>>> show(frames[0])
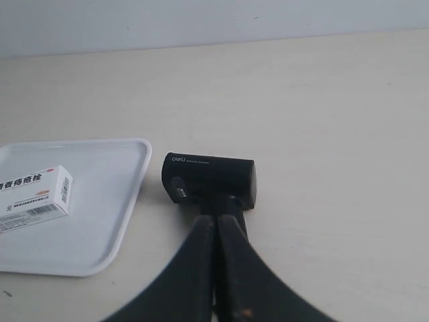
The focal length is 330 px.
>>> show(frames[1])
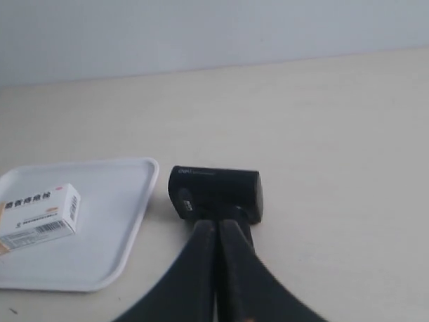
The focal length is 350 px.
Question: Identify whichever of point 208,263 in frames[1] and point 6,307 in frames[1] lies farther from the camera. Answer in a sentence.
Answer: Point 6,307 in frames[1] is further away.

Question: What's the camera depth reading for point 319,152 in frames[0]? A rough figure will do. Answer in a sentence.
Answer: It's about 400 millimetres away.

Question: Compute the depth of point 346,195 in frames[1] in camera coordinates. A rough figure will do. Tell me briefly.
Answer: 383 millimetres or so.

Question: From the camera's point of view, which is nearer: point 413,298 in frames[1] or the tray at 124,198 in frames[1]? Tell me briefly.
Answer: Should be point 413,298 in frames[1].

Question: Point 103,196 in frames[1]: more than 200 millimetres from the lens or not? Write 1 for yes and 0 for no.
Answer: 1

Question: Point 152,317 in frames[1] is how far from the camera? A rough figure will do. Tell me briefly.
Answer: Approximately 65 millimetres.

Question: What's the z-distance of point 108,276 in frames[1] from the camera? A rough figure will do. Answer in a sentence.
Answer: I'd estimate 374 millimetres.

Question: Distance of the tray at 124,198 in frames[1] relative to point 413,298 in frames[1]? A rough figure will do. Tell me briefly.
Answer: Best guess: 330 millimetres.

